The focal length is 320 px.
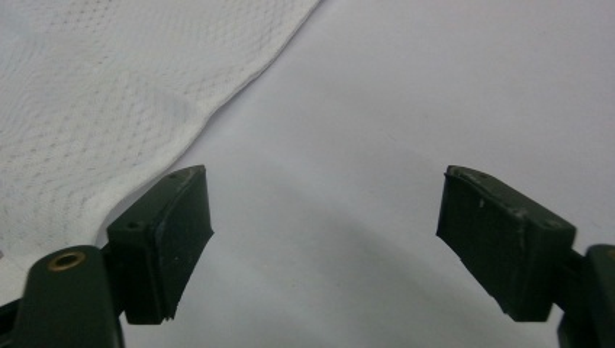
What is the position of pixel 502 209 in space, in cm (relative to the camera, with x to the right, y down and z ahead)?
(4.6, 0.9, 7.4)

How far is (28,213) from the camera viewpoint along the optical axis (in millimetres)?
134

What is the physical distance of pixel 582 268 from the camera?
0.211 feet

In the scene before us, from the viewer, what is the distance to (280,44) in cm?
20.0

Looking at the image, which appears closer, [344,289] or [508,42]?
[344,289]

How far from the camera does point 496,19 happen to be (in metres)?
0.206

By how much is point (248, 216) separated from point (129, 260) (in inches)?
3.28

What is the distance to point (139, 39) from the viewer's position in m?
0.207

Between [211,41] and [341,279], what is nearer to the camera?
[341,279]

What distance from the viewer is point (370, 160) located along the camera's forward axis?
16.1 cm

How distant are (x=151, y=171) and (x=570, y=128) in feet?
0.708

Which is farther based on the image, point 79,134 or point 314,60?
point 314,60

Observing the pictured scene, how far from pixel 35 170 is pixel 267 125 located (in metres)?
0.110

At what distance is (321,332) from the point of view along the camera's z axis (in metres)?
0.124

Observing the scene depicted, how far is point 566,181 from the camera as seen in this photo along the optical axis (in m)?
0.150

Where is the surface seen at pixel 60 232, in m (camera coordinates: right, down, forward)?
(-0.106, 0.025, 0.134)

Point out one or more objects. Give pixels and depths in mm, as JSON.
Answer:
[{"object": "bag", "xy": [109, 94], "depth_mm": 174}]

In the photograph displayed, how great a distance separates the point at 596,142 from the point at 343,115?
0.130 metres
